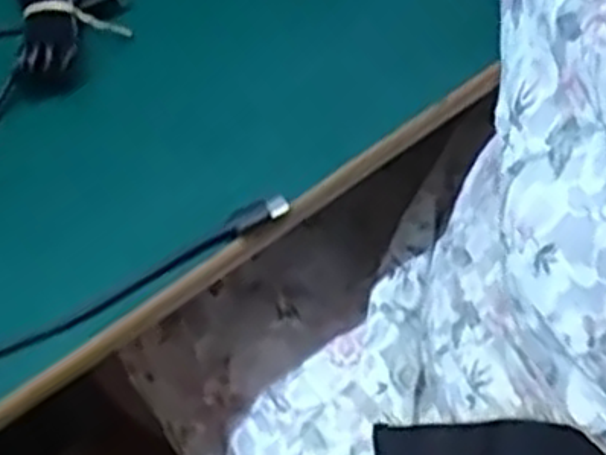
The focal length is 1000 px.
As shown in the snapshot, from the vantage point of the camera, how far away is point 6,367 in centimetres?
38.1

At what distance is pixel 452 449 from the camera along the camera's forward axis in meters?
0.39

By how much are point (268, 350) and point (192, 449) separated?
0.06m

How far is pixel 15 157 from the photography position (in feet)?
1.48

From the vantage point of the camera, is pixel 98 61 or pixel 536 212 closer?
pixel 536 212

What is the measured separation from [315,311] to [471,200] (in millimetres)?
123

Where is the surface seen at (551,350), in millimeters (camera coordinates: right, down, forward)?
(63, 31, 254)

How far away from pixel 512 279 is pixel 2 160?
10.38 inches

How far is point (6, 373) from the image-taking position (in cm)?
37.9

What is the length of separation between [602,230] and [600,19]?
0.06 m

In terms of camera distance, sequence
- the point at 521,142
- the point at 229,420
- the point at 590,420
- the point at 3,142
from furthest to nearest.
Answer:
the point at 229,420, the point at 3,142, the point at 521,142, the point at 590,420

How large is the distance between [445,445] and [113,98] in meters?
0.22

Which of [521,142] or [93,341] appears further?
[93,341]

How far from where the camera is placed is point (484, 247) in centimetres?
40.9

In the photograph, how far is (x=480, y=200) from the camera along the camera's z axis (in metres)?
0.43

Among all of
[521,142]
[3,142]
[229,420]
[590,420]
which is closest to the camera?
[590,420]

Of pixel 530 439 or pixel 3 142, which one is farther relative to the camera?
pixel 3 142

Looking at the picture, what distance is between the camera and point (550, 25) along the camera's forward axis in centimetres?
27.3

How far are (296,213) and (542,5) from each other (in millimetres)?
156

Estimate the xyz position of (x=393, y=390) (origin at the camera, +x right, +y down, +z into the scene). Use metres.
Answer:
(0.041, 0.074, 0.461)

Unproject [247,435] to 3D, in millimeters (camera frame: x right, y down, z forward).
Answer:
(-26, 99, 485)

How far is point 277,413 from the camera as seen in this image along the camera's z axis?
0.48 m

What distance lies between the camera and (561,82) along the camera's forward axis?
267 mm
